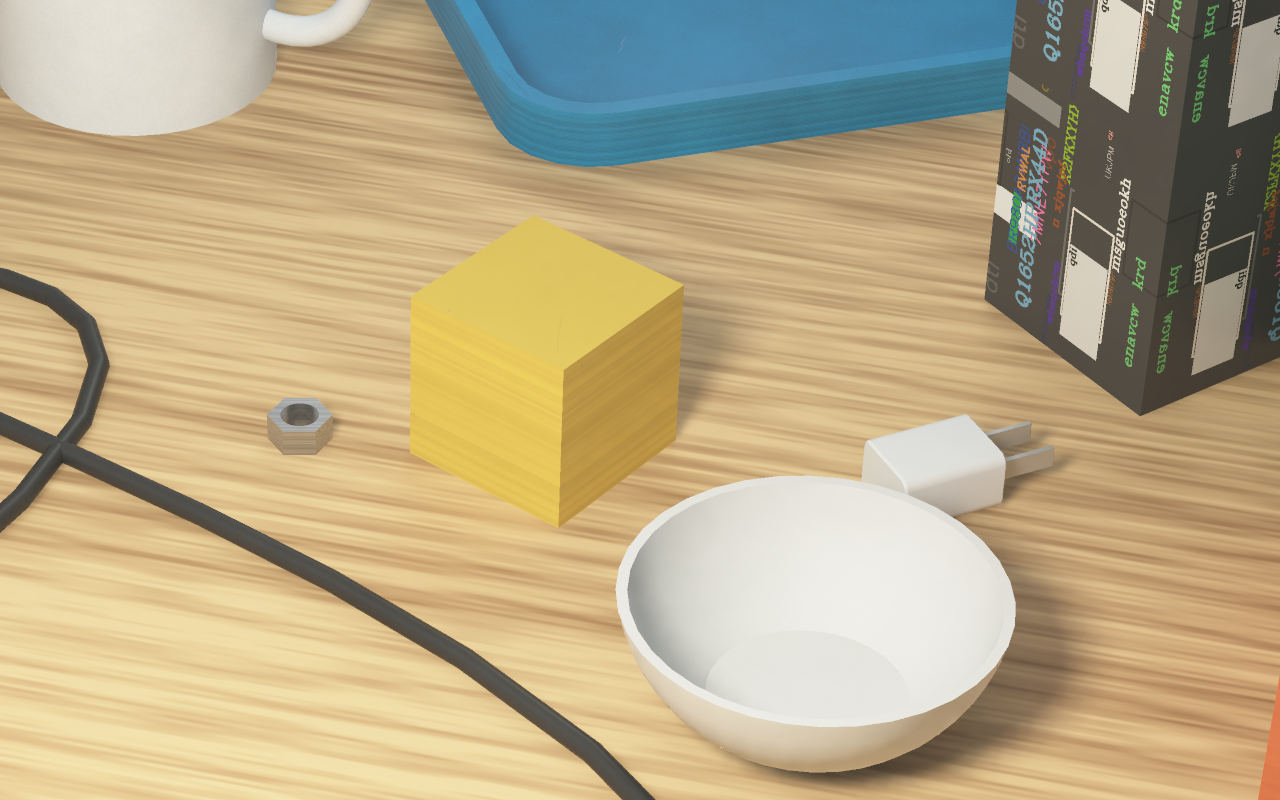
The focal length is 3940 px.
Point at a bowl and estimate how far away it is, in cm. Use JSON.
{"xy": [814, 619], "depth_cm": 105.5}
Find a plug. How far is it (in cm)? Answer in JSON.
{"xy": [951, 463], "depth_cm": 109.4}
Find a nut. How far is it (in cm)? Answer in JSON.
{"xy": [299, 426], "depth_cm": 111.3}
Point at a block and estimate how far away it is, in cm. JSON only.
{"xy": [545, 369], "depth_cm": 106.6}
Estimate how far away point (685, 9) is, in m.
1.32
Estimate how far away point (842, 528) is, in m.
1.06
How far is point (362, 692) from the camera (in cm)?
103.3
